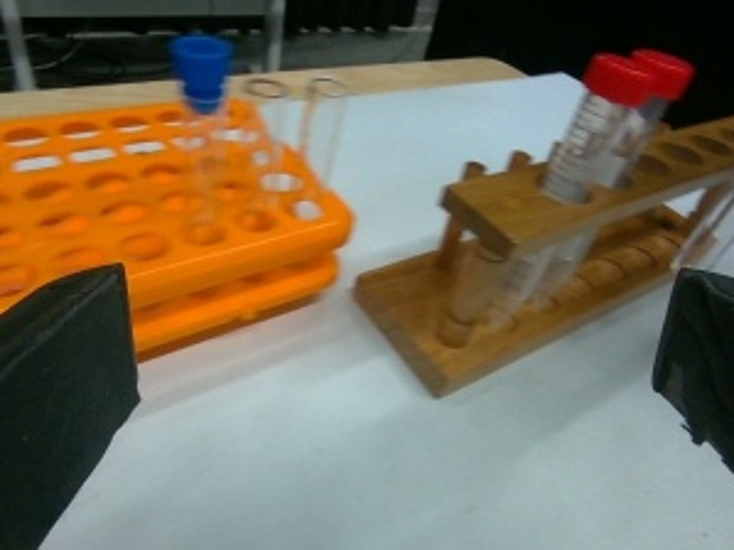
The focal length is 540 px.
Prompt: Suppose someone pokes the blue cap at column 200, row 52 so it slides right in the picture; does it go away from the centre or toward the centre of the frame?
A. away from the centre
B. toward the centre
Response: B

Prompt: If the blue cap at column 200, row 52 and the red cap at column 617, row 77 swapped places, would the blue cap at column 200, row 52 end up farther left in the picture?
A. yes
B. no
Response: B

